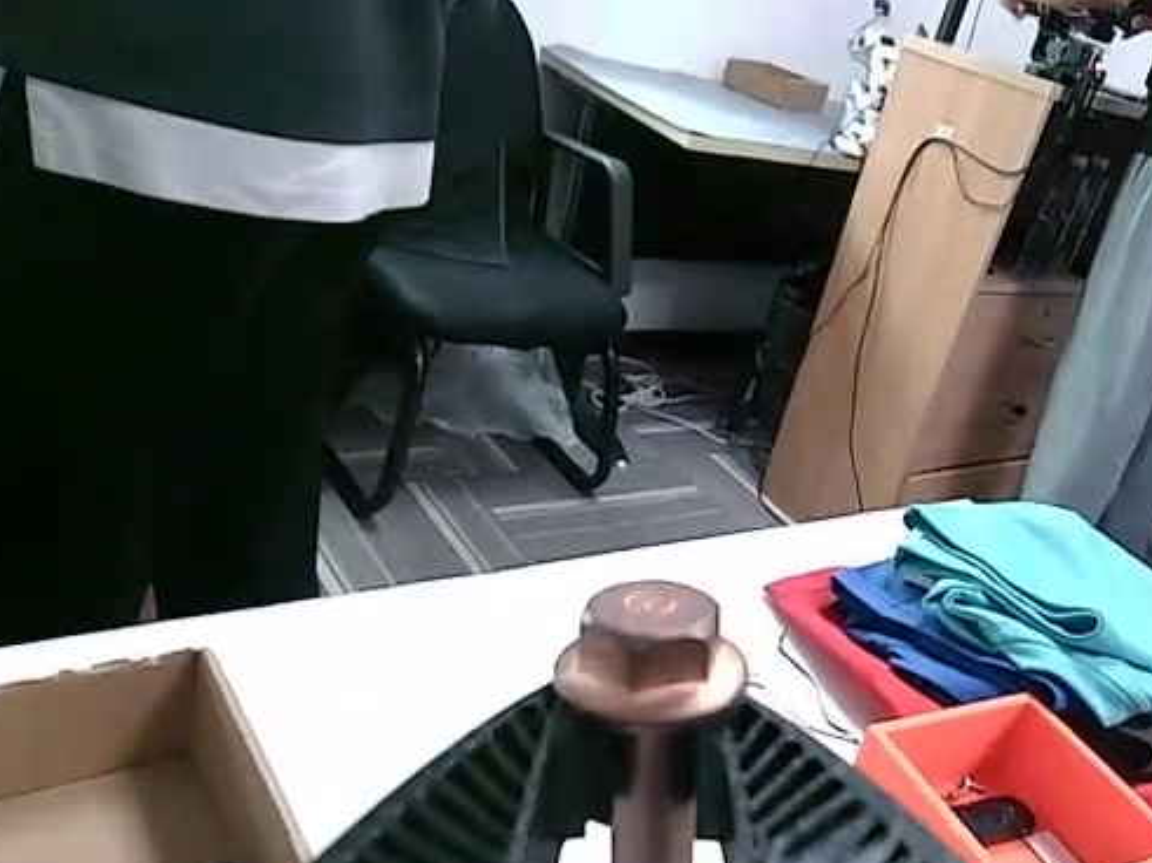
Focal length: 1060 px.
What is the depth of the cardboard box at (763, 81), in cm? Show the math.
Real size: about 22.2 cm
Edge pixels: (725, 67), (822, 103)
Size in the image = sqrt((822 - 725)^2 + (103 - 67)^2) = 103 px
Depth = focal length * real size / size in the image = 1060 * 22.2 / 103 = 228.5 cm
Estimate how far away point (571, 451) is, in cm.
196.9
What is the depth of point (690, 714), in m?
0.114
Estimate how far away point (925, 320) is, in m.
1.732
